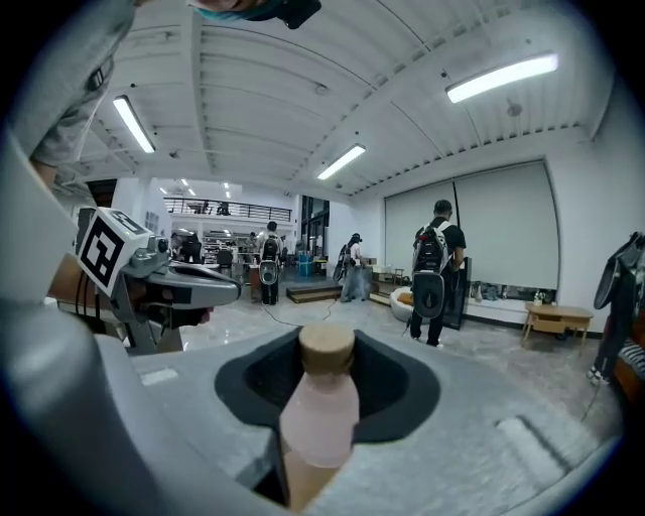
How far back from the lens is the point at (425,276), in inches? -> 51.8 inches
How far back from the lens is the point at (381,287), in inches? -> 144.9 inches
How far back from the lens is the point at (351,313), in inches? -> 111.2 inches
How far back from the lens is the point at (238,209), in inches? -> 361.8 inches
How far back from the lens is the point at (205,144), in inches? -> 75.7 inches
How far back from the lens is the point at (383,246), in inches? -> 159.9 inches
